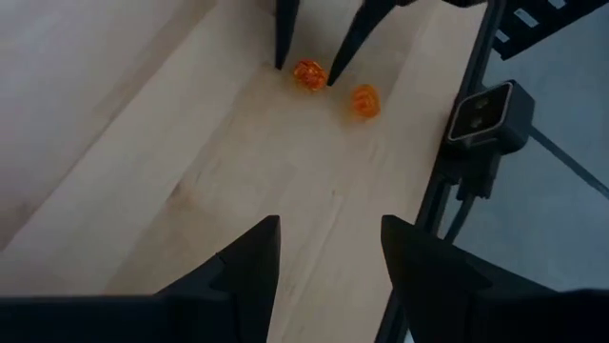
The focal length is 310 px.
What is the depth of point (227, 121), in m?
0.19
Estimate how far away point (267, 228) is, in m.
0.09
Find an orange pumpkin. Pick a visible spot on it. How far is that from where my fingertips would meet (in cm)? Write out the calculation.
Where the fingertips would meet: pixel (335, 228), depth ≈ 11.0 cm
Orange pumpkin: pixel (309, 74), depth ≈ 21.1 cm
Forward = object depth − fingertip depth = 21.1 − 11.0 = 10.1 cm
Right of the fingertips ≈ -0.8 cm
Down from the fingertips ≈ -8.7 cm
Total distance = √(forward² + right² + down²) = √(10.1² + (-0.8)² + (-8.7)²) = 13.4 cm
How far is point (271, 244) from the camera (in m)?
0.09
